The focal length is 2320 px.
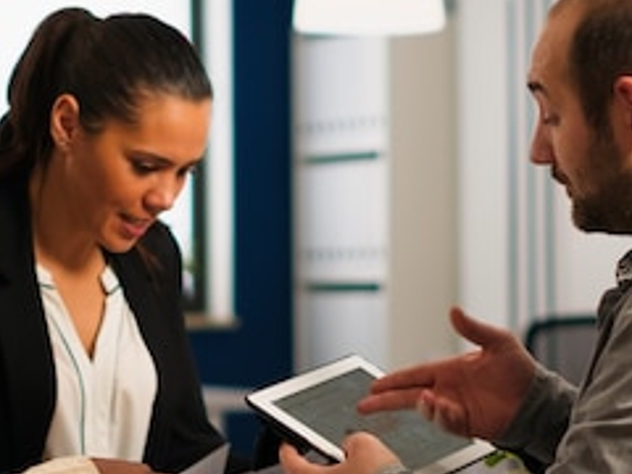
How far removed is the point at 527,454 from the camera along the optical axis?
2.46 meters

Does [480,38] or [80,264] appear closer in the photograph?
[80,264]

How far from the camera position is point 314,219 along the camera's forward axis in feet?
22.8

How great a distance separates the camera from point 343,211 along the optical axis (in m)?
6.77

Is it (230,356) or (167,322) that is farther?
(230,356)

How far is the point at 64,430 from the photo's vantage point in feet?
8.69

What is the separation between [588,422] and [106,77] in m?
0.97

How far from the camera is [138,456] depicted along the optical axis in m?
2.74

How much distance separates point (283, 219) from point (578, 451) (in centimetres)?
534

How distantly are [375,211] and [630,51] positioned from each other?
4.51 meters

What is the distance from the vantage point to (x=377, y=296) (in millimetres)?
6590

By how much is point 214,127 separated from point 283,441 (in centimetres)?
470

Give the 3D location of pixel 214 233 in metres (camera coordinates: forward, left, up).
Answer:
(7.31, 0.32, 0.01)

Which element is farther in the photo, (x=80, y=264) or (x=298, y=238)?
(x=298, y=238)

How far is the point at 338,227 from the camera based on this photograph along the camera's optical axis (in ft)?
22.4

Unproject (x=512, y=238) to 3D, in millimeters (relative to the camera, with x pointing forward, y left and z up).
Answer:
(6553, -552, -4)

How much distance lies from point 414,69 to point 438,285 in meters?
0.61

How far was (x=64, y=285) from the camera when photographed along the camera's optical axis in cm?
272

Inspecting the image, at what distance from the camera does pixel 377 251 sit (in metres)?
6.57

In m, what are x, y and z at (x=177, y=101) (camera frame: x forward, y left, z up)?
(2.74, 0.16, 0.16)

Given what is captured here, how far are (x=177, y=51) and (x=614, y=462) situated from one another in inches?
39.9
